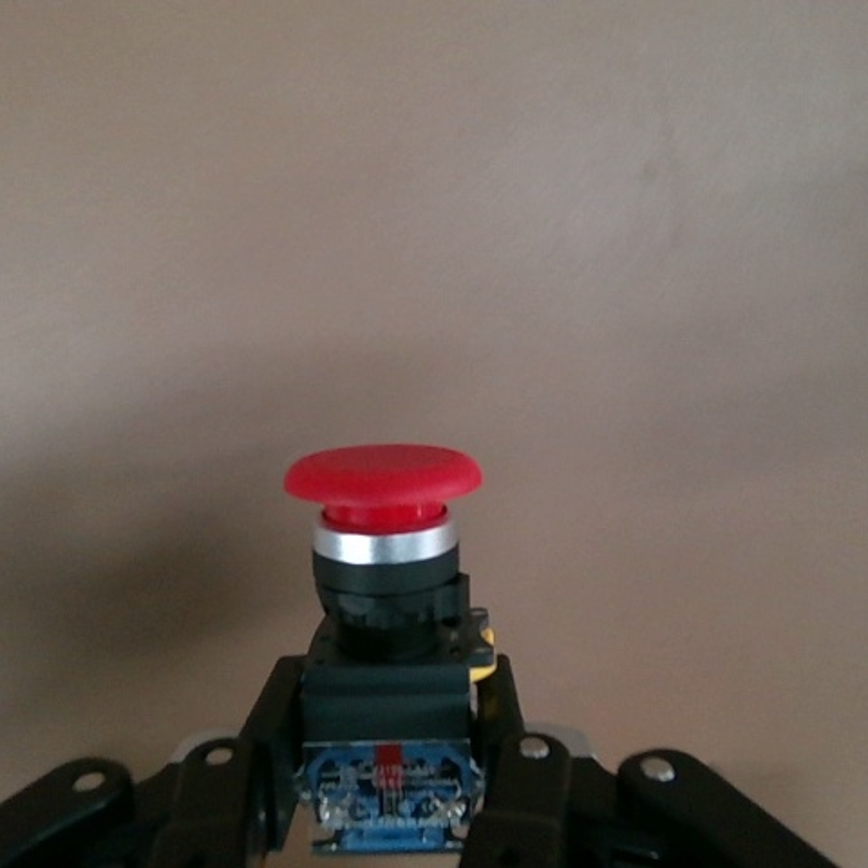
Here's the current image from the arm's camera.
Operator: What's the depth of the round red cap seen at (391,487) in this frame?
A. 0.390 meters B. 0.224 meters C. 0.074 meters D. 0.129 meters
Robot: D. 0.129 meters
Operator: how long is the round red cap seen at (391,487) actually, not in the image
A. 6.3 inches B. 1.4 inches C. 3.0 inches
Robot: B. 1.4 inches
